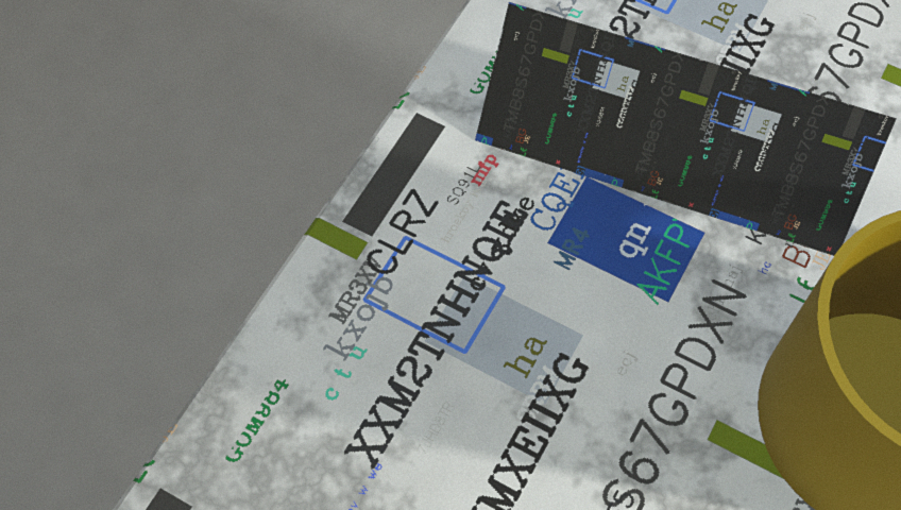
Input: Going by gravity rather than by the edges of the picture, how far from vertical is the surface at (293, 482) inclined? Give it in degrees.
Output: 90 deg.
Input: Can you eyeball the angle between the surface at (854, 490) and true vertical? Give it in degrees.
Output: 0 deg.
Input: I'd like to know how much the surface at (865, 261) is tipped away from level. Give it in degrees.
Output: 90 deg.
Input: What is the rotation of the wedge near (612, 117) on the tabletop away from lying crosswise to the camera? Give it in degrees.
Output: 21 deg.
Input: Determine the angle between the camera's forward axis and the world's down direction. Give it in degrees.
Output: 27 deg.
